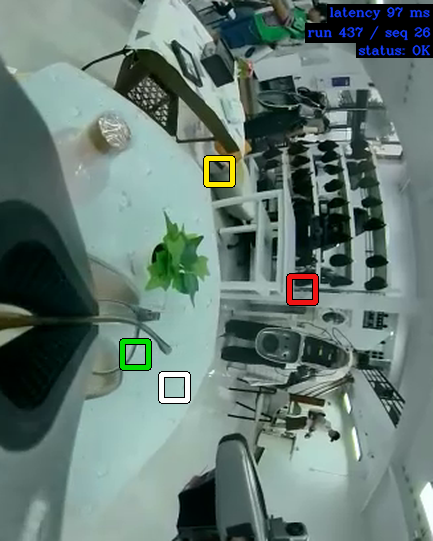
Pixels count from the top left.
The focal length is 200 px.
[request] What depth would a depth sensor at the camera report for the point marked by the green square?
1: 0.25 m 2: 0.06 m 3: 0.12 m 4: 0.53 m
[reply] 1
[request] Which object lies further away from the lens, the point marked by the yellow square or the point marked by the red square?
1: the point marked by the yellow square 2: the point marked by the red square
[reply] 2
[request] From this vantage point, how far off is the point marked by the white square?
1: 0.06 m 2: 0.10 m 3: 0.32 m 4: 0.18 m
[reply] 3
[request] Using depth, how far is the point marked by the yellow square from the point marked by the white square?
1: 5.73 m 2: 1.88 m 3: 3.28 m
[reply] 2
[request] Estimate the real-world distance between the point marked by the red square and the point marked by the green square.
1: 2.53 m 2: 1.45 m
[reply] 1
